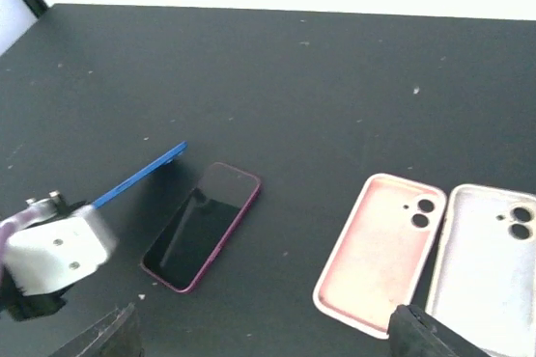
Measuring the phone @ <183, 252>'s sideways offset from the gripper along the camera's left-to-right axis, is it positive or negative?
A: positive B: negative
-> B: negative
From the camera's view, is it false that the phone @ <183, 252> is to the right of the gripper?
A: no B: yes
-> B: yes
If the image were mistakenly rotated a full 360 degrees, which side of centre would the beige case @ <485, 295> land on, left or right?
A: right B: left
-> A: right
